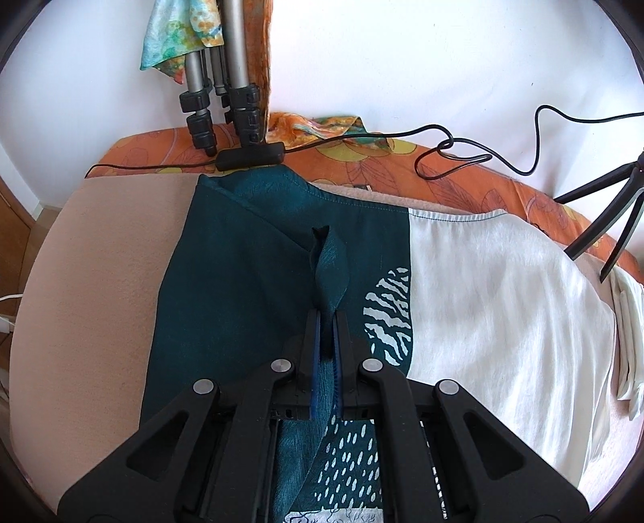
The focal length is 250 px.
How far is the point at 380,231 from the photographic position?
0.172 meters

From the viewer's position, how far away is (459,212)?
0.632 ft

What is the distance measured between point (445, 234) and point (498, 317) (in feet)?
0.249

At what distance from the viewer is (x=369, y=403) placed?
0.066 metres

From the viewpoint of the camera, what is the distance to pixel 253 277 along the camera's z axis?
0.147 metres

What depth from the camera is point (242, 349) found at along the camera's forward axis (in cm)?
12.6

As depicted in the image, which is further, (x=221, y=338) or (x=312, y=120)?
(x=312, y=120)

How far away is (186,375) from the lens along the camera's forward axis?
0.374 ft

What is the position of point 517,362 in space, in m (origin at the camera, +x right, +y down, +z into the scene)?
(0.137, 0.077, 0.122)

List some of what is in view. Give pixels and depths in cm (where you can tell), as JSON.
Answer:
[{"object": "black stand leg", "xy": [604, 225]}, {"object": "orange floral cover", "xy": [462, 181], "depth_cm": 21.7}, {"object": "cable box", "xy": [250, 157]}, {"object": "garment", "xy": [250, 281], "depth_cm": 14.6}]

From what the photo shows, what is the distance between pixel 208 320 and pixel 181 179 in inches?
6.13

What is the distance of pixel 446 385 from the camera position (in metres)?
0.065

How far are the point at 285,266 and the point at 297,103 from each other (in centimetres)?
18.3

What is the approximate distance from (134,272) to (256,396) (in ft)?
0.541

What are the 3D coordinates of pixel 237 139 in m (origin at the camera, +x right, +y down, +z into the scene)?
(-0.093, -0.123, 0.236)

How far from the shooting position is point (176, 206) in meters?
0.191

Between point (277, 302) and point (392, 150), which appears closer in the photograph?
point (277, 302)

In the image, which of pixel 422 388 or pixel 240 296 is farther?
pixel 240 296
